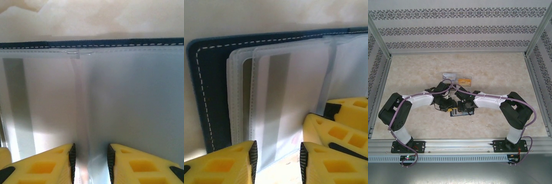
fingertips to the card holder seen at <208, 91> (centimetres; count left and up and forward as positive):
3.2, 3.8, -0.3
